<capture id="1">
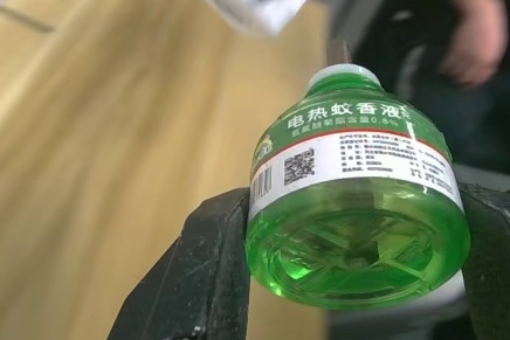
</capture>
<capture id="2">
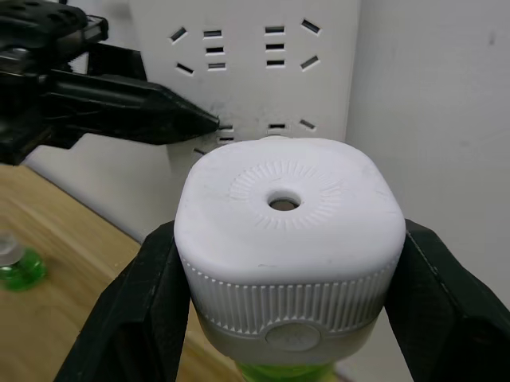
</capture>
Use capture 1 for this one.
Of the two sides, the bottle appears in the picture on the right.
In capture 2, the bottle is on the left.
